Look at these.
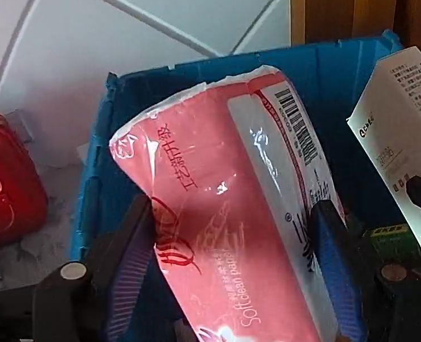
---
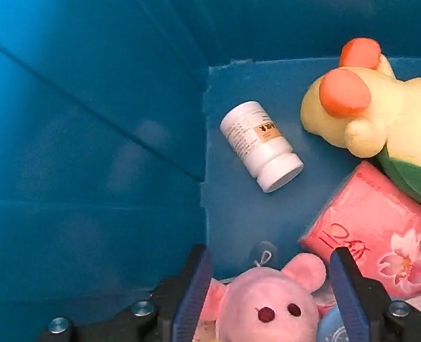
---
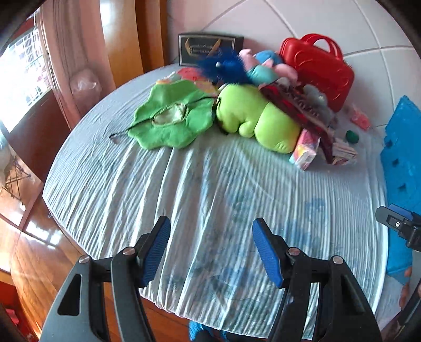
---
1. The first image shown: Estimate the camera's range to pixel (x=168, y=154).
10.8 centimetres, roughly.
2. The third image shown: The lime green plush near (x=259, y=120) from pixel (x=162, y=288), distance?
They're about 32.4 centimetres apart.
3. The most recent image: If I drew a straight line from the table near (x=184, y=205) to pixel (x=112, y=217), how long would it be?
About 13.2 centimetres apart.
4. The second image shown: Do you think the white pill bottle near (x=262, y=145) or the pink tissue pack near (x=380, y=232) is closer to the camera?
Looks like the pink tissue pack.
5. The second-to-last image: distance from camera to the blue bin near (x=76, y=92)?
Around 13.8 centimetres.
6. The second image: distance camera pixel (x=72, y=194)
13.4 centimetres from the camera.
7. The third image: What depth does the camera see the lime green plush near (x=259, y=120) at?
It's about 28.1 centimetres away.
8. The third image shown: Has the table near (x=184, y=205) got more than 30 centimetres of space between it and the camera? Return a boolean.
False
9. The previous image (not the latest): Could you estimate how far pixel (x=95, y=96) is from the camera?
Somewhere near 15.2 centimetres.
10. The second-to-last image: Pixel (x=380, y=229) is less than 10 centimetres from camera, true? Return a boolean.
False
